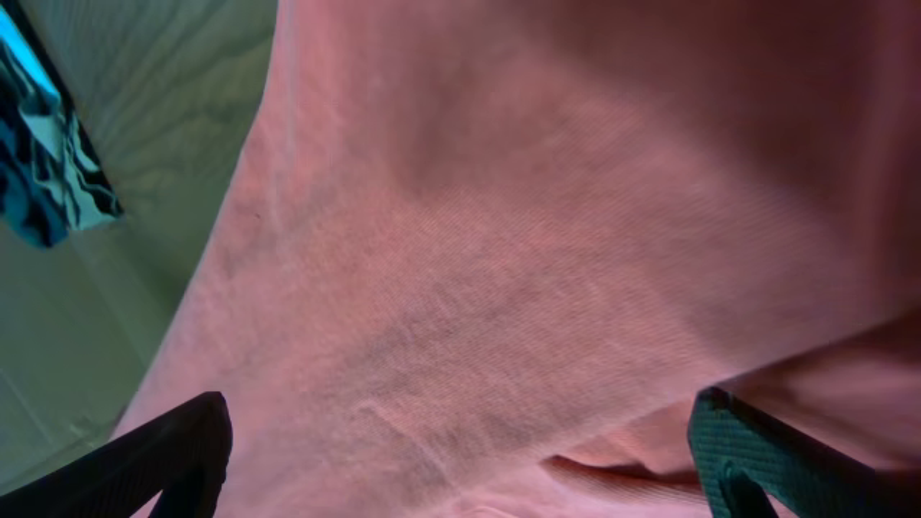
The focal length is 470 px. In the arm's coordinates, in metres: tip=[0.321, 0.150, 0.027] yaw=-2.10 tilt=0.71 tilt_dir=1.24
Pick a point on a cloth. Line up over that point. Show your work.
Cloth: at (567, 220)
Spot straight below the gripper: (561, 324)
Offset right in the image: about -0.002 m
Offset up in the image: about 0.030 m
Image right, in the arm's axes = (cos(yaw), sin(yaw)) = (cos(-2.10), sin(-2.10)) = (-0.505, -0.863)
Image up, in the arm's axes = (-sin(yaw), cos(yaw)) = (0.863, -0.505)
Move = offset right * image right + offset up * image up = -0.002 * (-0.505, -0.863) + 0.030 * (0.863, -0.505) = (0.027, -0.013) m
Target = tip + move = (0.321, 0.150) + (0.027, -0.013) = (0.348, 0.137) m
Length of the move = sqrt(0.027^2 + (-0.013)^2) = 0.030 m
Lined up to begin with (within 0.02 m)? 0.030 >= 0.02, so no
